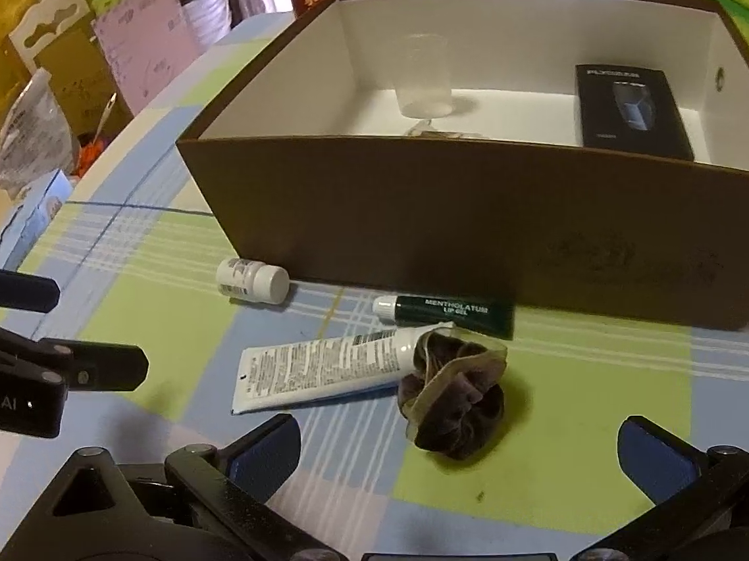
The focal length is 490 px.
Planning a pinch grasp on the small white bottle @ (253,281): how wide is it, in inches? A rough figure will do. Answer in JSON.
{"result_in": 1}
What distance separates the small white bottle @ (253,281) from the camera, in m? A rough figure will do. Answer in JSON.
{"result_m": 0.29}
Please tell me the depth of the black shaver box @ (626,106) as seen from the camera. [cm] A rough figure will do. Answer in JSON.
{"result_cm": 33}
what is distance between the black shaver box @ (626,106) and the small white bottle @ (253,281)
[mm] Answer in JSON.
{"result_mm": 291}
